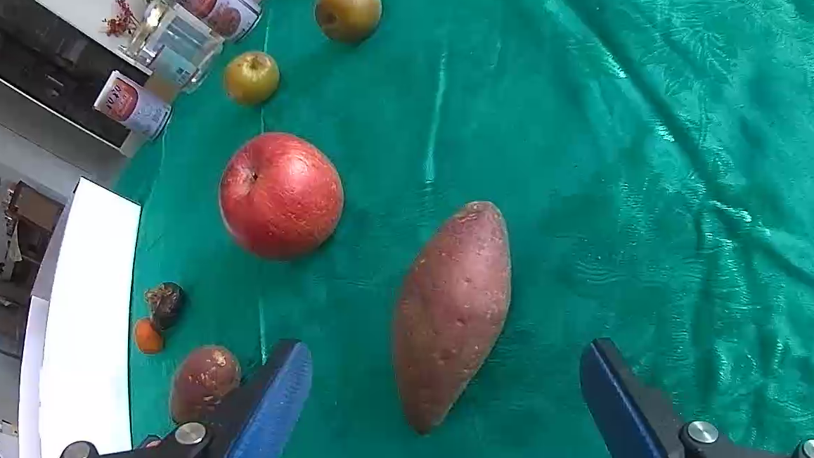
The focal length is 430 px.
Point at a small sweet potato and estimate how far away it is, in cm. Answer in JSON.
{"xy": [453, 312], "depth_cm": 13.9}
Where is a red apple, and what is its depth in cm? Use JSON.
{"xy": [281, 195], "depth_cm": 19.4}
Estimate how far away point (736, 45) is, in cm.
14.4
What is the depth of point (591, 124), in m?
0.17
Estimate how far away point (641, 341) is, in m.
0.13
